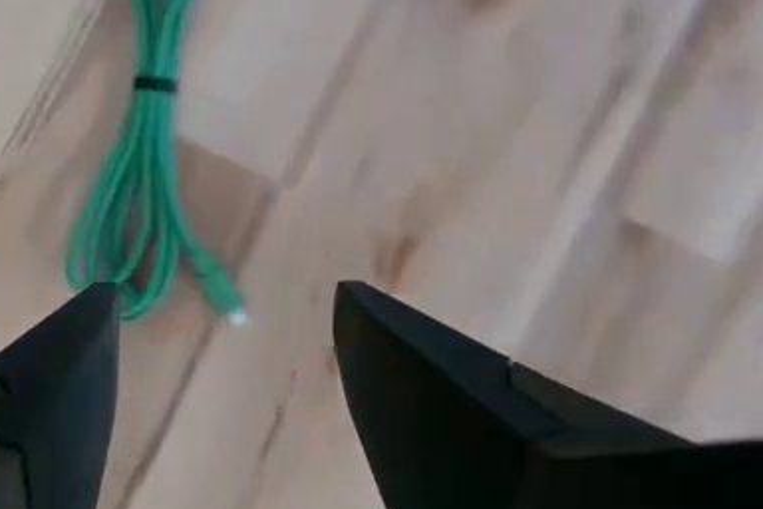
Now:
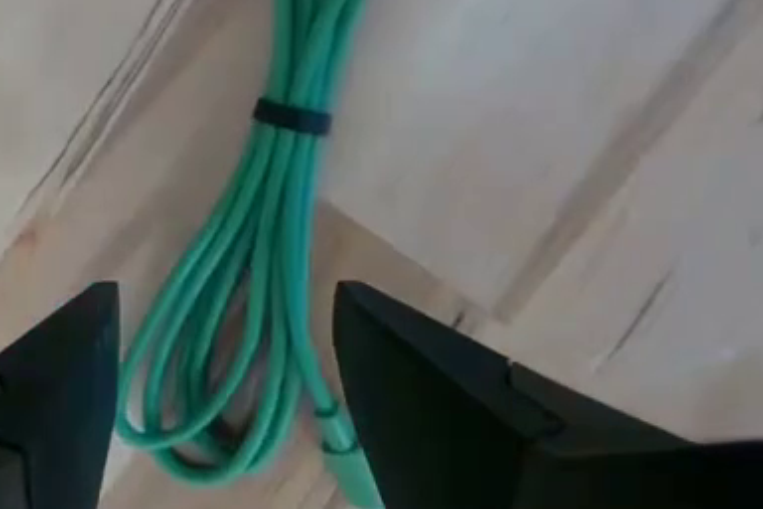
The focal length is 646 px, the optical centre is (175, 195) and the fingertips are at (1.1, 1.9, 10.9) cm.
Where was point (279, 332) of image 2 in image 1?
[162, 218]
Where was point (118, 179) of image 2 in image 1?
[55, 140]
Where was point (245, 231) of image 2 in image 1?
[134, 161]
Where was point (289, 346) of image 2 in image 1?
[169, 224]
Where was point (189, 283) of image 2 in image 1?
[104, 197]
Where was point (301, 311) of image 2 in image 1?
[172, 197]
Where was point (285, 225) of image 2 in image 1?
[158, 154]
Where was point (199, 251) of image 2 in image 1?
[107, 177]
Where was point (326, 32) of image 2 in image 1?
[168, 32]
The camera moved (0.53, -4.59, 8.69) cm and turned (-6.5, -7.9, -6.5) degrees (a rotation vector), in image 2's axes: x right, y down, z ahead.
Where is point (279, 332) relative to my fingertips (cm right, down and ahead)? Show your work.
In image 1: (162, 218)
Lens distortion: small
Corrected for the turn = (162, 218) rotated by (6.5, 7.9, 6.5) degrees = (253, 148)
Parallax in y = 148 - 332 = -184 px
Pixels from centre = 148 - 195 = -47 px
Depth = (focal length · move down - pixels from centre · move ahead) / parallax = (646 · (-4.59) - (-47) · 8.69) / (-184) = (-2965.14 - (-408.43)) / (-184) = -2556.71 / (-184) = 13.9 cm
Right of the camera = (x - centre x) · depth / focal length = (279 - 175) · 13.9 / 646 = 2.2 cm
Down from the camera = (y - centre y) · depth / focal length = (332 - 195) · 13.9 / 646 = 2.9 cm
Offset = (right, down, depth) - fingertips = (2.2, 2.9, 13.9) - (1.1, 1.9, 10.9) = (1.1, 1.0, 3.0) cm
Is that point where the fingertips would close? no
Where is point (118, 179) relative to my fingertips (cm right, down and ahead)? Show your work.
In image 1: (55, 140)
Lens distortion: small
Corrected for the turn = (55, 140) rotated by (6.5, 7.9, 6.5) degrees = (155, 58)
Parallax in y = 58 - 179 = -121 px
Pixels from centre = 58 - 195 = -137 px
Depth = (focal length · move down - pixels from centre · move ahead) / parallax = (646 · (-4.59) - (-137) · 8.69) / (-121) = (-2965.14 - (-1190.53)) / (-121) = -1774.61 / (-121) = 14.7 cm
Right of the camera = (x - centre x) · depth / focal length = (118 - 175) · 14.7 / 646 = -1.3 cm
Down from the camera = (y - centre y) · depth / focal length = (179 - 195) · 14.7 / 646 = -0.4 cm
Offset = (right, down, depth) - fingertips = (-1.3, -0.4, 14.7) - (1.1, 1.9, 10.9) = (-2.4, -2.3, 3.8) cm
Is that point where the fingertips would close? no
